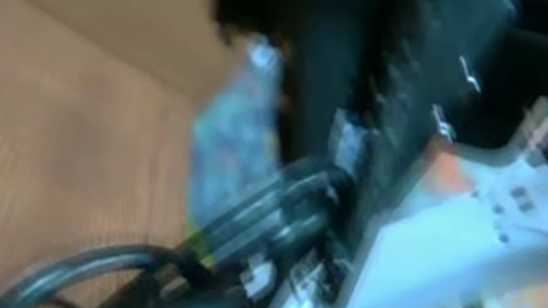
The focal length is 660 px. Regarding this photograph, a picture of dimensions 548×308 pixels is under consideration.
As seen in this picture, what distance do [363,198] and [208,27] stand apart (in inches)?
31.15

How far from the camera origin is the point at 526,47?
0.616 ft

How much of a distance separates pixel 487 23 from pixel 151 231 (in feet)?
1.917

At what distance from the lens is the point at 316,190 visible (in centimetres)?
14.7

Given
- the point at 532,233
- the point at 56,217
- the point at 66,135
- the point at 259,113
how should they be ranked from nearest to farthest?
the point at 532,233
the point at 56,217
the point at 66,135
the point at 259,113

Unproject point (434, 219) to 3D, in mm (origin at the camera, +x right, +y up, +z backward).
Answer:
(91, -38, -409)

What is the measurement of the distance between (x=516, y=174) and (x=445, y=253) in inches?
2.43

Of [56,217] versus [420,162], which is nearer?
[420,162]

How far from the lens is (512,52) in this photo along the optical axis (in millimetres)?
190

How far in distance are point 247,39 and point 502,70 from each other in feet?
0.246

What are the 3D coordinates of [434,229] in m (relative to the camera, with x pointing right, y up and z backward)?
(0.091, -0.044, -0.406)

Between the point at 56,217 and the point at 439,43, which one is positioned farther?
the point at 56,217

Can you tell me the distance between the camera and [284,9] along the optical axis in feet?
0.542

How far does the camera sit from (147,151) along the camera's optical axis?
802mm

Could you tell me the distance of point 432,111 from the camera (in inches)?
5.94

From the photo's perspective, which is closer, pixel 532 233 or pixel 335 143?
pixel 335 143

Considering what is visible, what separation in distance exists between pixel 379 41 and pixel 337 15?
11 millimetres

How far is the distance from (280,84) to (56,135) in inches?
22.04

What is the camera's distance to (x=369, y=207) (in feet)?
0.477

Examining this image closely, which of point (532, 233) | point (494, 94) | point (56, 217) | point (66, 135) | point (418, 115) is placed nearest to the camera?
point (418, 115)

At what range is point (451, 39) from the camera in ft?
0.505

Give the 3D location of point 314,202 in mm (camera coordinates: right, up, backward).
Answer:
(8, -11, -146)

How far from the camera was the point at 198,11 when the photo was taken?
0.893m
